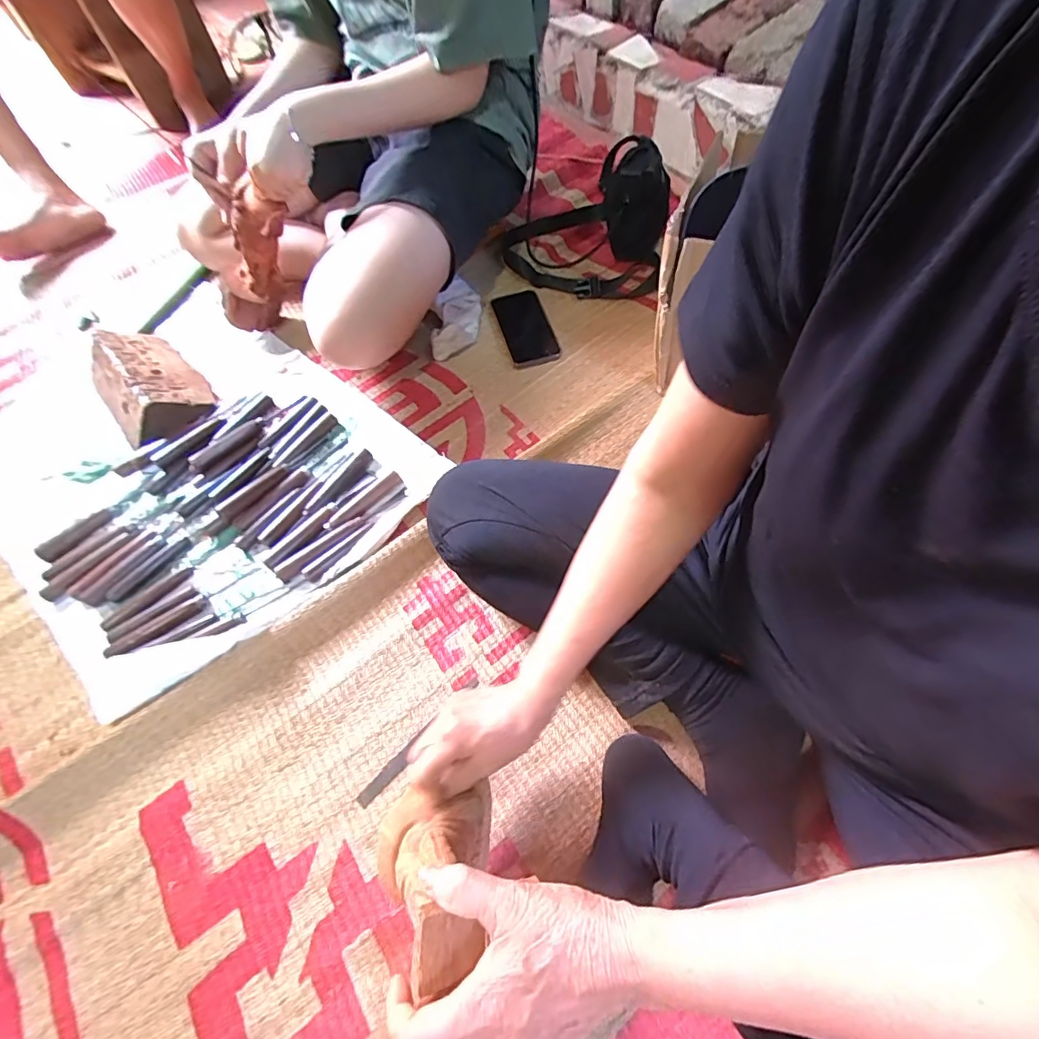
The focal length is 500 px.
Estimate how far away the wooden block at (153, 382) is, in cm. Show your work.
Edge pixels: (100, 329), (169, 439)
True size ≈ 19.0 cm
Size in pixels = √((169 - 100)² + (439 - 329)²) = 130 px
Depth = focal length · true size / size in pixels = 500 · 19.0 / 130 = 73.1 cm
